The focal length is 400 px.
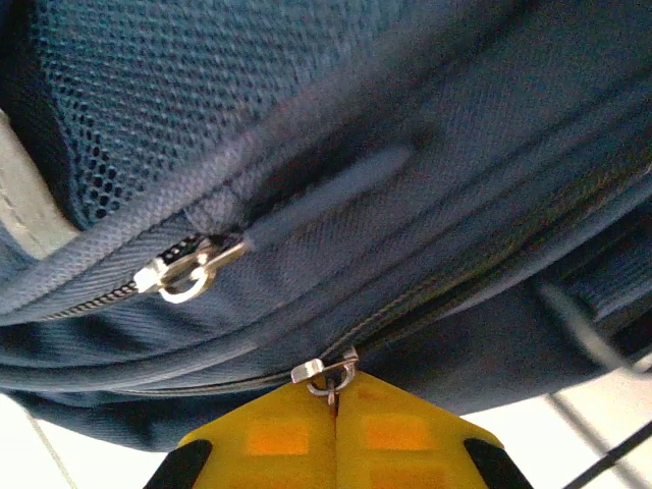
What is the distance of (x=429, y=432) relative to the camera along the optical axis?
0.215 ft

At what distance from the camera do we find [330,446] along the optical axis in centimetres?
6.2

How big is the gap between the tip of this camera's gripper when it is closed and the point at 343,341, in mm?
20

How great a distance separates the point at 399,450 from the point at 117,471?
7.39 inches

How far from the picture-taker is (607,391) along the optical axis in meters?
0.15

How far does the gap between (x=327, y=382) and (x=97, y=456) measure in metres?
0.17

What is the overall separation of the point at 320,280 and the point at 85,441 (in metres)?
0.19

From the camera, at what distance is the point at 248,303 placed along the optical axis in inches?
3.03

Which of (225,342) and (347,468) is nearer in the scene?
(347,468)

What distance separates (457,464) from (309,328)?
3.5cm

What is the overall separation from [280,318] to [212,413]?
1.97 inches

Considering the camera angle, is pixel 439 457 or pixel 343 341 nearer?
pixel 439 457

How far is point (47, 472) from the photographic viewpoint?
20.1 cm

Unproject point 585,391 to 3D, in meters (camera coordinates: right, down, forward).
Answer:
(0.096, 0.053, 0.147)

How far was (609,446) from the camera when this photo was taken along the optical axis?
0.476 ft

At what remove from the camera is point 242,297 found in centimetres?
7.6

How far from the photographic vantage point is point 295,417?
7.1cm

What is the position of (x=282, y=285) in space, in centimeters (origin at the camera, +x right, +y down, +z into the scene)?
(-0.8, 0.7, 7.5)

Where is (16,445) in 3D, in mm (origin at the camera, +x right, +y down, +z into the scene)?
(-160, 102, 206)

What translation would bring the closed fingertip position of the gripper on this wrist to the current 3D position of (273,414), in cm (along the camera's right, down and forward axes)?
(-1.1, -0.5, -2.1)

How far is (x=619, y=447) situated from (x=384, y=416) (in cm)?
12.8

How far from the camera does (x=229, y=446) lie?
0.06 m

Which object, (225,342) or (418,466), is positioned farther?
(225,342)
